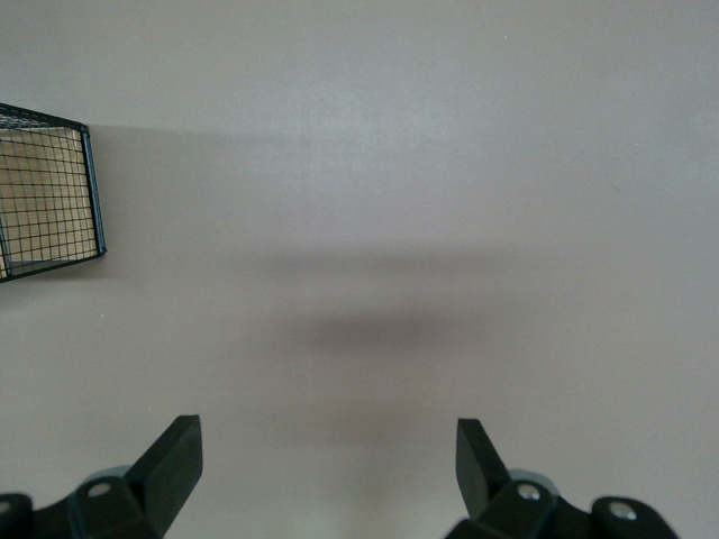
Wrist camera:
Prompt: For this image, determine the depth of the surface at 475,520. Say it as you would aloud.
Response: nine centimetres

Prompt: So how far away from us is the surface at 312,175 in this picture? Say it as you would aloud.
Response: fifty-two centimetres

Prompt: How far away does the surface at 365,62 sit from the point where this was shot? Say it as you would aloud.
Response: forty-nine centimetres

Prompt: Am I right that the surface at 230,271 is closer to the camera than the surface at 517,482, or not?
Response: no

